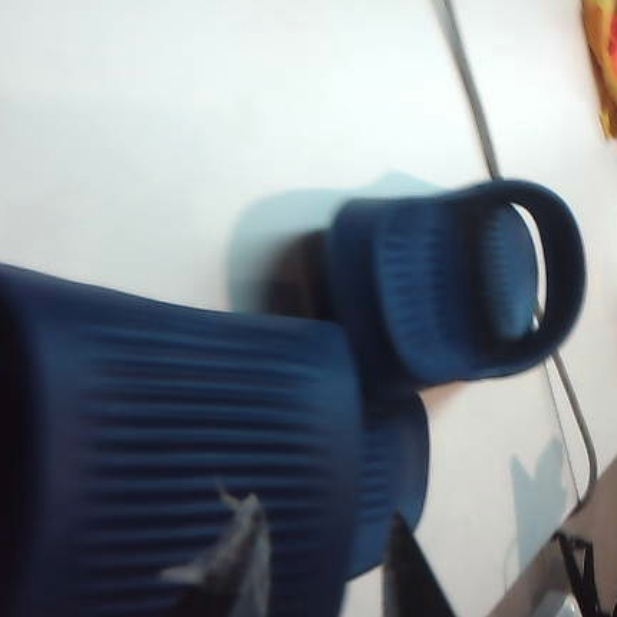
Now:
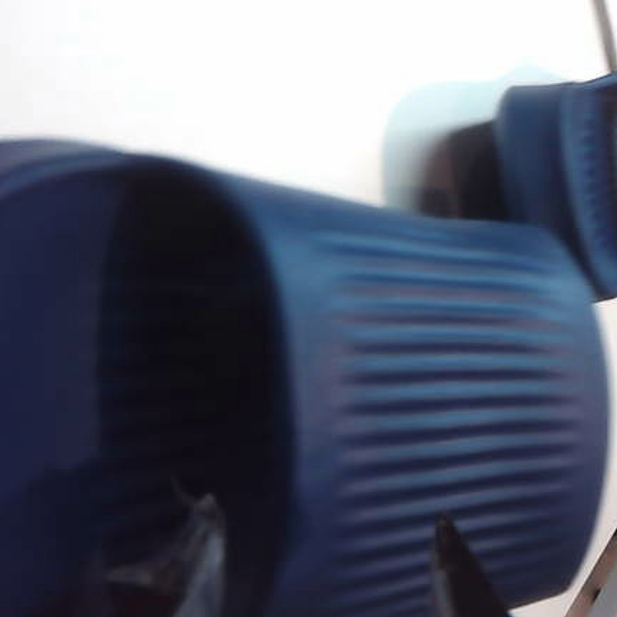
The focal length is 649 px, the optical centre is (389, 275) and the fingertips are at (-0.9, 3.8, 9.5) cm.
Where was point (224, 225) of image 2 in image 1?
out of view
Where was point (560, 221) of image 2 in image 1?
[370, 320]
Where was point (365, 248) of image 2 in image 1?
[122, 339]
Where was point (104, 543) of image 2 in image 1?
out of view
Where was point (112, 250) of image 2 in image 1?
out of view
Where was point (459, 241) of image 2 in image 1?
[229, 334]
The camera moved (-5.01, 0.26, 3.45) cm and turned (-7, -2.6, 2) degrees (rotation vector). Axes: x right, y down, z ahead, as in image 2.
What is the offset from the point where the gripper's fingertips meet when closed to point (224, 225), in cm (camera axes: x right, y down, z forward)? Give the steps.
Match in image 1: out of view, so can't triangulate
Estimated depth: about 11.7 cm
Right of the camera = (x - centre x) * depth / focal length = (224 - 389) * 11.7 / 649 = -3.0 cm
Down from the camera = (y - centre y) * depth / focal length = (225 - 275) * 11.7 / 649 = -0.9 cm
Offset = (right, down, depth) - fingertips = (-3.0, -0.9, 11.7) - (-0.9, 3.8, 9.5) = (-2.1, -4.7, 2.2) cm
Between the fingers? no
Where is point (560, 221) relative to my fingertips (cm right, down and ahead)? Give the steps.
Match in image 1: (370, 320)
Lens distortion: small
Without the rotation = (370, 320) rotated by (7, 2.6, -2) degrees = (400, 241)
Disparity in x = 400 - 560 = -160 px
Pixels from centre = 400 - 389 = 11 px
Depth = (focal length * move right - pixels from centre * move ahead) / disparity = (649 * (-5.01) - 11 * 3.45) / (-160) = (-3251.49 - 37.95) / (-160) = -3289.44 / (-160) = 20.6 cm
Right of the camera = (x - centre x) * depth / focal length = (560 - 389) * 20.6 / 649 = 5.4 cm
Down from the camera = (y - centre y) * depth / focal length = (221 - 275) * 20.6 / 649 = -1.7 cm
Offset = (right, down, depth) - fingertips = (5.4, -1.7, 20.6) - (-0.9, 3.8, 9.5) = (6.3, -5.5, 11.1) cm
Between the fingers? no
